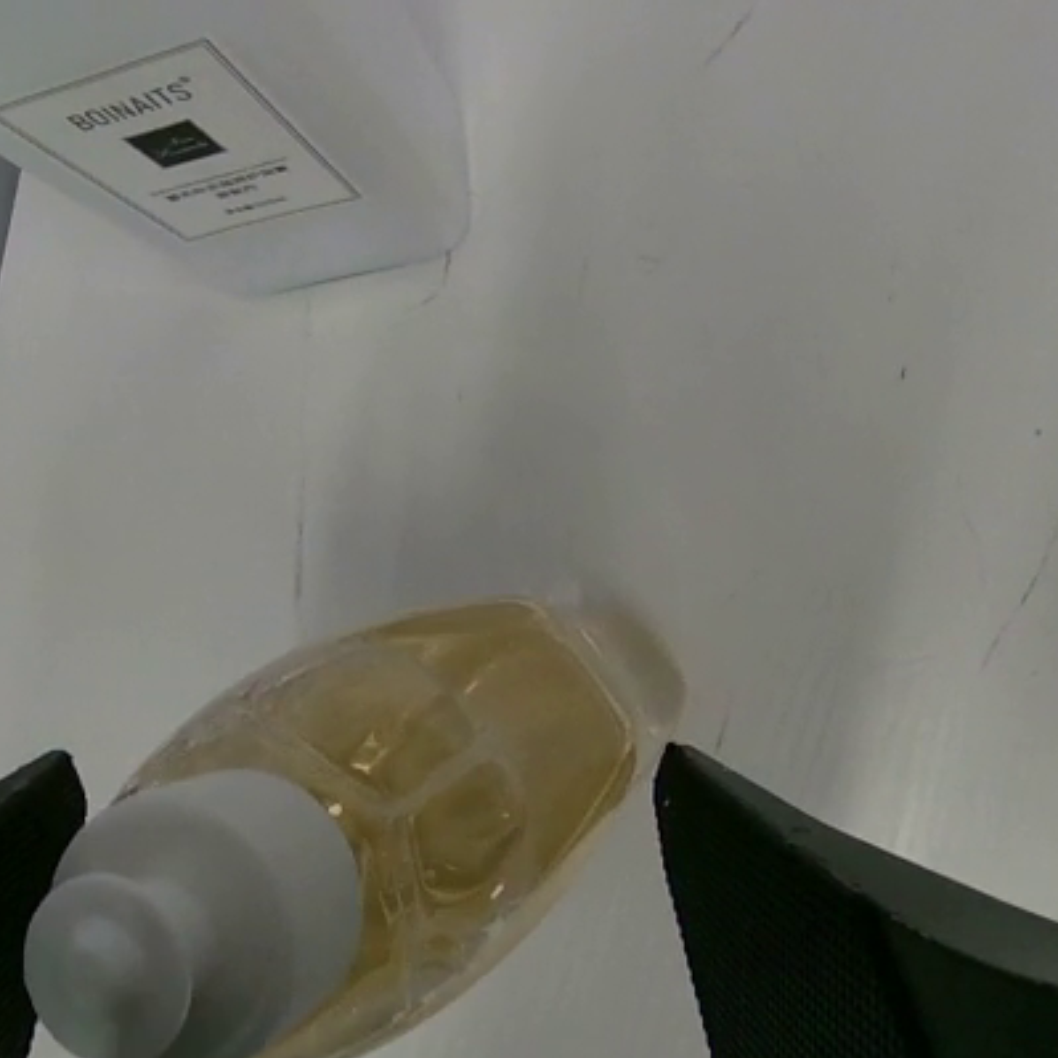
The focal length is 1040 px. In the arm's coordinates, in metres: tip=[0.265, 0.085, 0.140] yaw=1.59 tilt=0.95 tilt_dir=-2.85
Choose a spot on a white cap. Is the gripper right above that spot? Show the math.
White cap: at (197, 921)
Spot straight below the gripper: (367, 767)
Error right in the image ≈ 0.011 m, ignoring height (the point only appears left of the landing spot because of the viewpoint)
Error up in the image ≈ -0.006 m
Image right, in the arm's axes = (cos(yaw), sin(yaw)) = (cos(1.59), sin(1.59)) = (-0.019, 1.000)
Image up, in the arm's axes = (-sin(yaw), cos(yaw)) = (-1.000, -0.019)
Move = error right × image right + error up × image up = 0.011 × (-0.019, 1.000) + (-0.006) × (-1.000, -0.019) = (0.006, 0.011) m
Goal = tip + move = (0.265, 0.085) + (0.006, 0.011) = (0.271, 0.096) m
Length of the move = √(0.006² + 0.011²) = 0.013 m
Lined up (within 0.02 m)? 0.013 < 0.02, so yes
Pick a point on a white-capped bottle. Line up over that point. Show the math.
White-capped bottle: at (274, 139)
Spot straight below the gripper: (367, 767)
Error right in the image ≈ -0.034 m
Error up in the image ≈ 0.118 m
Image right, in the arm's axes = (cos(yaw), sin(yaw)) = (cos(1.59), sin(1.59)) = (-0.019, 1.000)
Image up, in the arm's axes = (-sin(yaw), cos(yaw)) = (-1.000, -0.019)
Move = error right × image right + error up × image up = -0.034 × (-0.019, 1.000) + 0.118 × (-1.000, -0.019) = (-0.117, -0.036) m
Goal = tip + move = (0.265, 0.085) + (-0.117, -0.036) = (0.148, 0.049) m
Length of the move = √((-0.117)² + (-0.036)²) = 0.122 m
Lined up before moving (within 0.02 m)? 0.122 ≥ 0.02, so no
